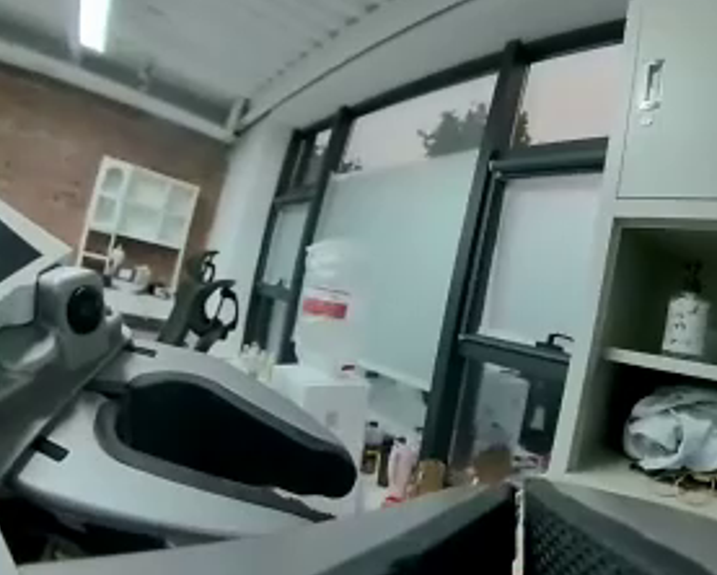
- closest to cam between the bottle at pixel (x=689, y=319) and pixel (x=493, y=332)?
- Looks like the bottle at pixel (x=689, y=319).
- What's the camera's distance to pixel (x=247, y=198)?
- The depth is 3.94 meters.
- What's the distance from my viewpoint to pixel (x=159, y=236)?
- Roughly 4.41 meters.
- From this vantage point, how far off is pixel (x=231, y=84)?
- About 4.09 meters.
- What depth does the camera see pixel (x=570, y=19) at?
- The depth is 1.41 meters.
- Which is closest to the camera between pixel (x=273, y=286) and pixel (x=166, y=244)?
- Pixel (x=273, y=286) is in front.
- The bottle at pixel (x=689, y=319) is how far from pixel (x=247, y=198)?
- Best guess: 3.93 meters.
